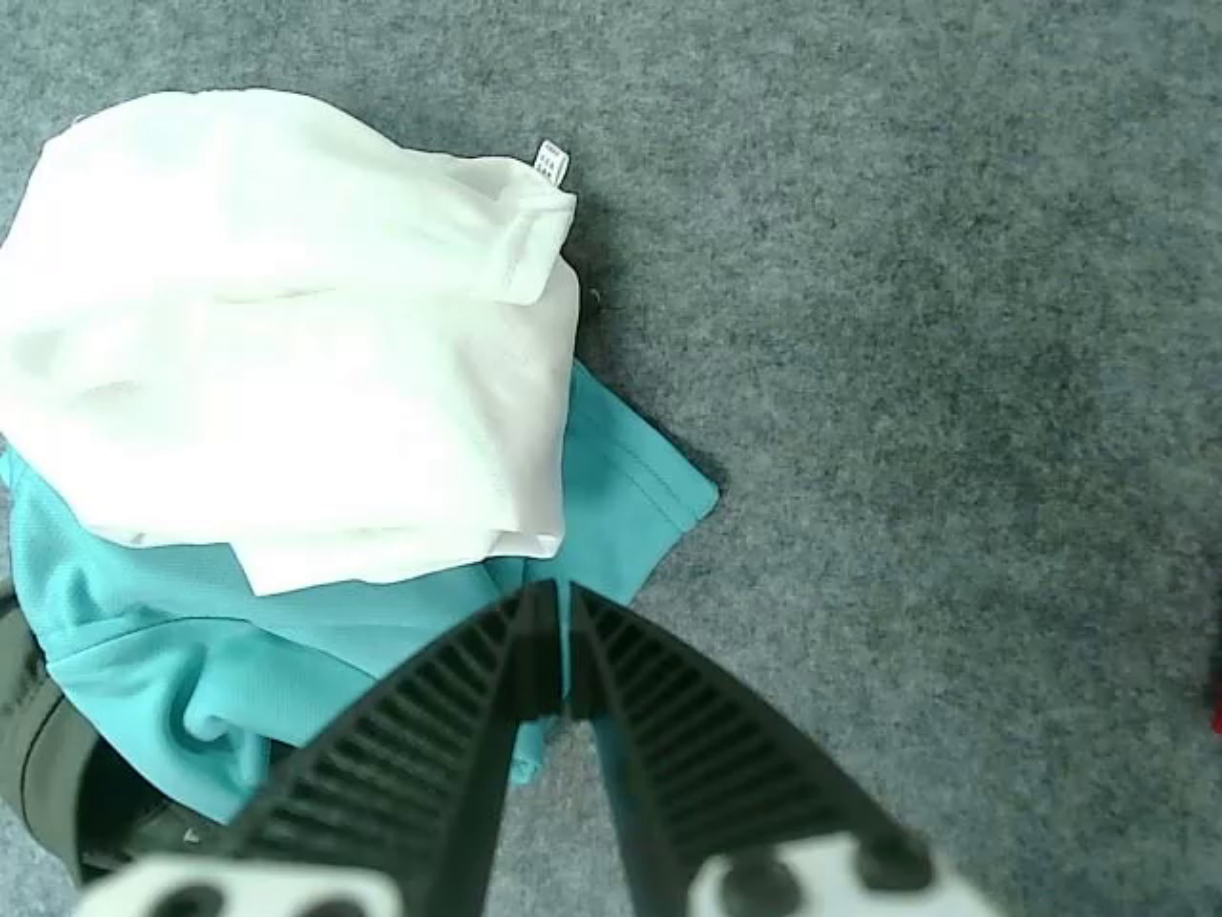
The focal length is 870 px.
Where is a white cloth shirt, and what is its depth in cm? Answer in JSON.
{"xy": [287, 325], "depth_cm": 20.5}
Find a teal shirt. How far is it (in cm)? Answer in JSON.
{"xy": [197, 673], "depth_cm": 23.1}
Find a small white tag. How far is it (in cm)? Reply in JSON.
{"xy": [554, 161], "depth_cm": 26.1}
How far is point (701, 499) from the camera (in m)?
0.261
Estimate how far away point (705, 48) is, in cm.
26.0
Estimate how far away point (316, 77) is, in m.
0.266
